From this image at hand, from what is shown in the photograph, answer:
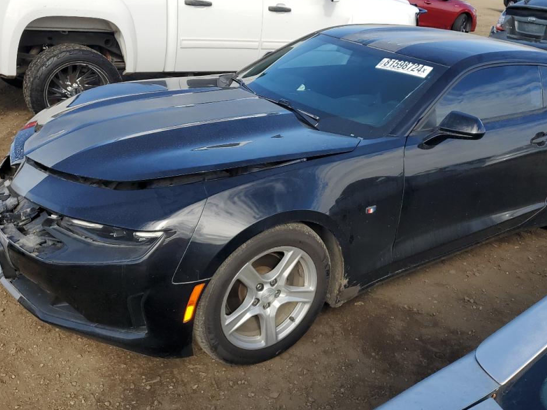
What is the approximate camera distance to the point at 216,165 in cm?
273

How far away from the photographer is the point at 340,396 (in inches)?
113

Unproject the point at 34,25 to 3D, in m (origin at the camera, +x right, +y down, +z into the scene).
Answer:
(-2.24, -1.68, 5.68)

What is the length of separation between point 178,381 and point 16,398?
717 millimetres

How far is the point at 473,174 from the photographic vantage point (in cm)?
346

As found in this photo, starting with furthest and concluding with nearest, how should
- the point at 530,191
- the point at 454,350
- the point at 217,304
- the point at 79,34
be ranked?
the point at 79,34
the point at 530,191
the point at 454,350
the point at 217,304

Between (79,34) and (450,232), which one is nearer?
(450,232)

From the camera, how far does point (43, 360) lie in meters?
3.01

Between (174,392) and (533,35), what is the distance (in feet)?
31.0

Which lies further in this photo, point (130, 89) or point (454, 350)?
point (130, 89)

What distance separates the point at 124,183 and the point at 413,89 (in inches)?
67.9

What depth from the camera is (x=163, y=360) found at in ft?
10.0

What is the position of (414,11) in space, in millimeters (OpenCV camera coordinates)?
(1987, -2728, 8245)

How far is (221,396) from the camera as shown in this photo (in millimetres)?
2833

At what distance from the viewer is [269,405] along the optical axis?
9.16ft

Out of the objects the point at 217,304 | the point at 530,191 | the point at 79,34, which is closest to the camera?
the point at 217,304

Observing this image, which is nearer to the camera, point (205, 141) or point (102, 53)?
point (205, 141)

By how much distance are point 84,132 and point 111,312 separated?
3.37ft

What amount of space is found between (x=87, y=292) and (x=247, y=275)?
0.71m

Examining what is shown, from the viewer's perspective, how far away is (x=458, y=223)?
354 centimetres

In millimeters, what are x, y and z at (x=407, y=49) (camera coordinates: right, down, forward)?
(849, -987, 3711)

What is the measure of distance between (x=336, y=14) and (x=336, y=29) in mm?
3145

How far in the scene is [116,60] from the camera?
20.7 feet
